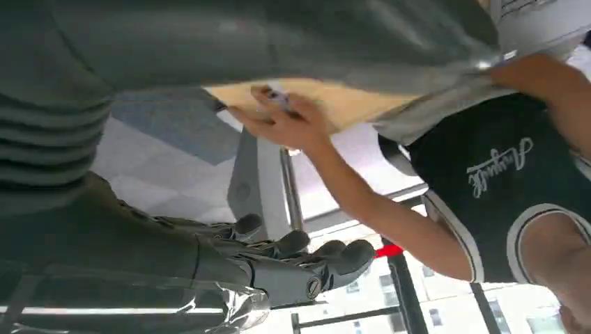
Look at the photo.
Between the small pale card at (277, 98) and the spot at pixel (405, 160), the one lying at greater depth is the spot at pixel (405, 160).
